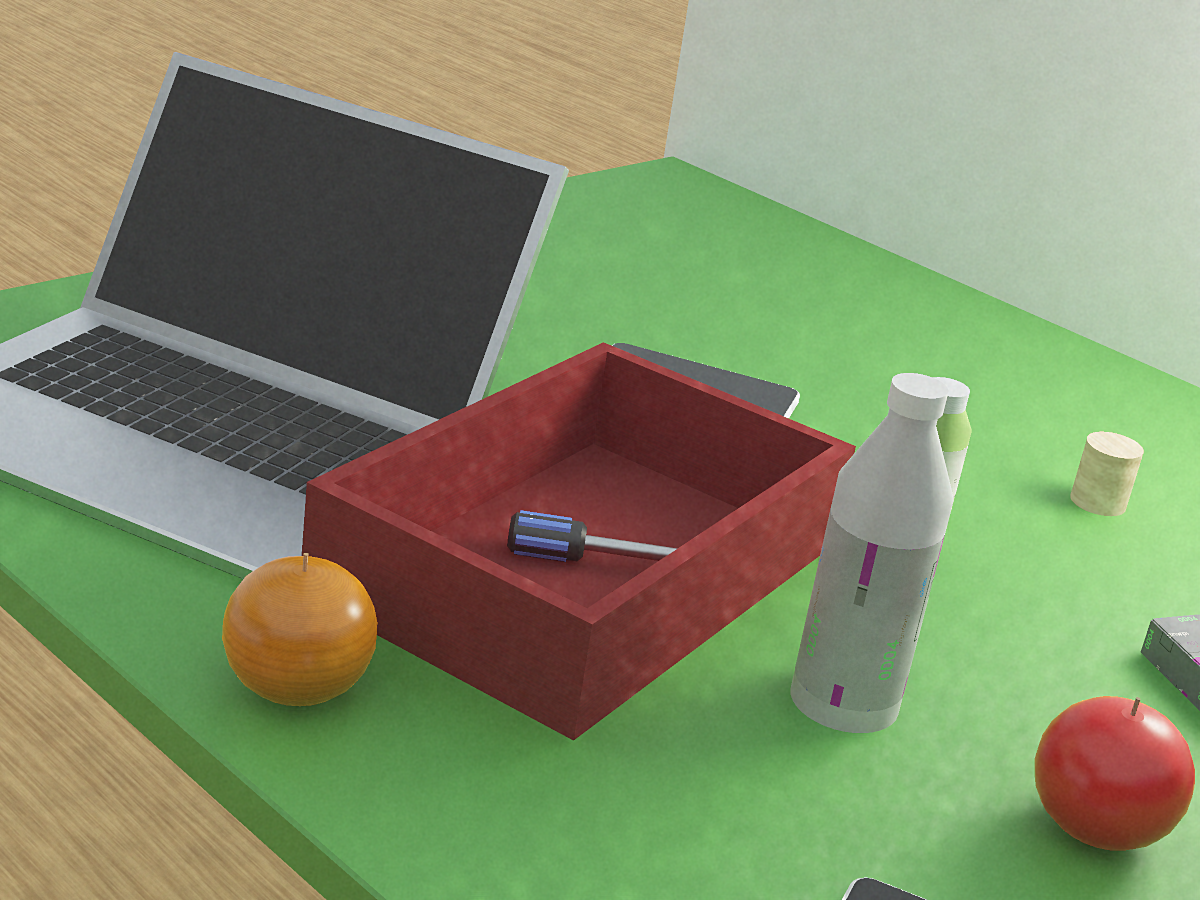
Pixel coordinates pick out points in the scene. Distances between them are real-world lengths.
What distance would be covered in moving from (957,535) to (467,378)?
13.84 inches

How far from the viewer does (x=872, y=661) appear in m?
1.009

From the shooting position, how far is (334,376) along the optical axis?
1.286 metres

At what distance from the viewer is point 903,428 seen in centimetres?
96.6

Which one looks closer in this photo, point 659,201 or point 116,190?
point 659,201

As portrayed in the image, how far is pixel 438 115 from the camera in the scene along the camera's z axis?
4884mm

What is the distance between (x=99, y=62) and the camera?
16.037 ft

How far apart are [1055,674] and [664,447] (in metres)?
0.307

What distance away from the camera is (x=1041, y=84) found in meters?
1.582

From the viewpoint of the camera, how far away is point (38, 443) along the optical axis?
117.0cm

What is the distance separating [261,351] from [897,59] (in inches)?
27.39

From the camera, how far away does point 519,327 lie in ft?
4.801

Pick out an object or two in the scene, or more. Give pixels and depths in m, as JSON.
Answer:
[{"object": "bottle", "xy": [876, 566], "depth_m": 0.982}, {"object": "cylinder", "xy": [1106, 473], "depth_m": 1.297}]

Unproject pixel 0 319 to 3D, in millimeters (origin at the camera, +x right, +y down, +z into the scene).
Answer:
(-440, -96, 1348)

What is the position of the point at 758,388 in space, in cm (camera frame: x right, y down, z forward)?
(12.1, -4.7, 140.3)

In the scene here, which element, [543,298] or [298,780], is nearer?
[298,780]

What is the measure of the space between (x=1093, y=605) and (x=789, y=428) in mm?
229

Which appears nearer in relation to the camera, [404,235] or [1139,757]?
[1139,757]
